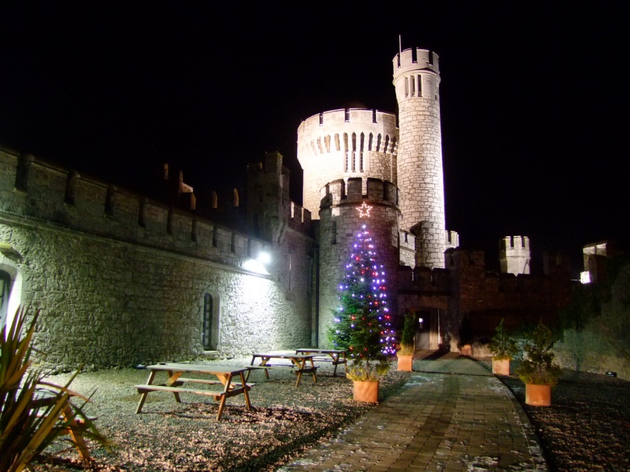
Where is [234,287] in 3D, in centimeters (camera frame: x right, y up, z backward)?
(-240, -152, -1502)

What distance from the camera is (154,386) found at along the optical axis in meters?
6.31

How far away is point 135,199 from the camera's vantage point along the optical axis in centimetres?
1169

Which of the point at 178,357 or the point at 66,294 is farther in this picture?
the point at 178,357

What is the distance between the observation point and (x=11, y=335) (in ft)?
8.69

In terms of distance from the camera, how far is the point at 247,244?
52.7 feet

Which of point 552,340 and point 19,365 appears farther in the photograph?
point 552,340

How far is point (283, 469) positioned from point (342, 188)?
15777 millimetres

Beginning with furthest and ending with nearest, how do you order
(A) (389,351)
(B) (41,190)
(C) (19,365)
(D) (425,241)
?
(D) (425,241) → (A) (389,351) → (B) (41,190) → (C) (19,365)

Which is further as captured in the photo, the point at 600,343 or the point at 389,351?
the point at 389,351

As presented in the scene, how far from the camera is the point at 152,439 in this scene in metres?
5.07

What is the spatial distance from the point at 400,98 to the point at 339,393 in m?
21.7

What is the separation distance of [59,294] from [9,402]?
7.61 meters

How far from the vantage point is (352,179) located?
1920cm

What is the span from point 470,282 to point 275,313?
307 inches

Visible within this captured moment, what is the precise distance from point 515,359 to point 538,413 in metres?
10.2

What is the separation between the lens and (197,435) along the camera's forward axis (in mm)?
5254

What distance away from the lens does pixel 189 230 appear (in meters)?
13.4

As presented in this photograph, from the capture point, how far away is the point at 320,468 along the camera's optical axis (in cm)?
428

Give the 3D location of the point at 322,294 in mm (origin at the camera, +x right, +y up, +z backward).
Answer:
(269, -2234, -19250)

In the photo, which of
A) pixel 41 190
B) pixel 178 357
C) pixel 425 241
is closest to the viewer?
pixel 41 190

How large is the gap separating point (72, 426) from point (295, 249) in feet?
53.6

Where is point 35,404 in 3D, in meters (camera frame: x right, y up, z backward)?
(-1.62, -0.98, -2.94)
